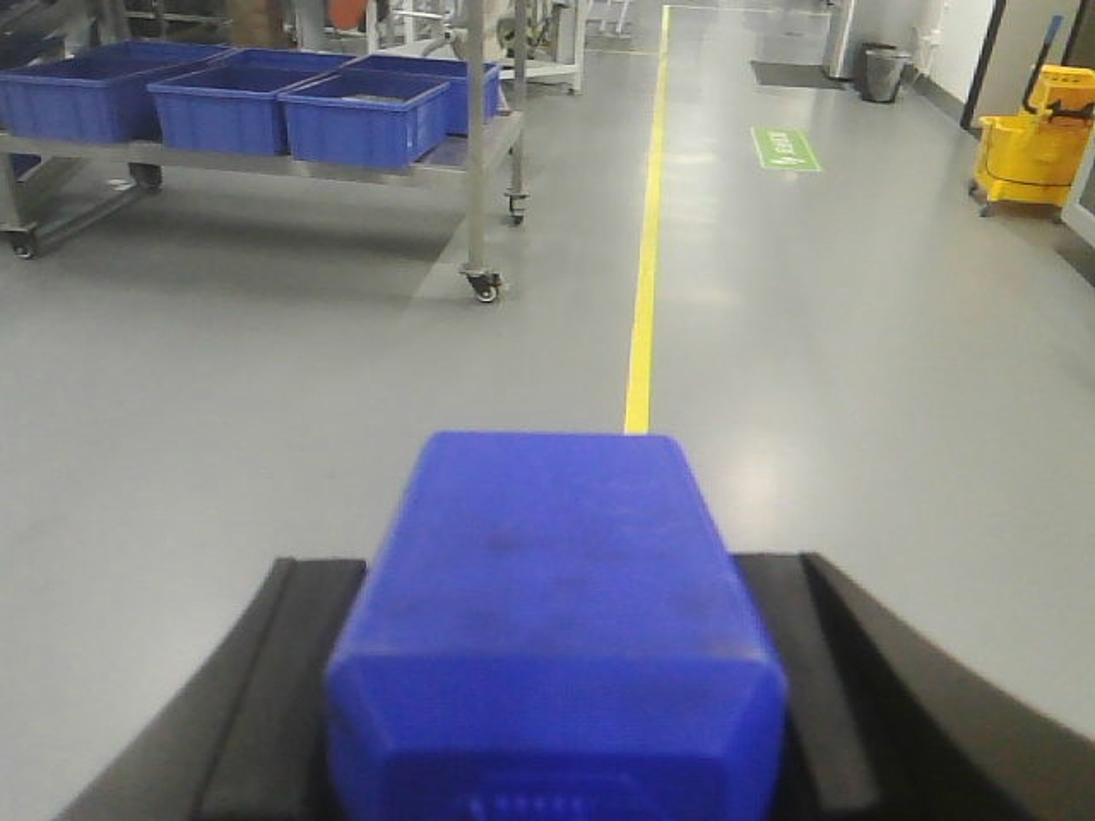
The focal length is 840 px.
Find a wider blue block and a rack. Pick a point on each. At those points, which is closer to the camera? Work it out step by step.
Wider blue block: pixel (553, 650), depth ≈ 7.6 cm
Rack: pixel (462, 163), depth ≈ 240.1 cm
Compare the depths: 7.6 < 240.1
Closer: wider blue block
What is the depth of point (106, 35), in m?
3.025
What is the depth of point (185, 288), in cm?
255.1
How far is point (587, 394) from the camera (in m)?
2.099
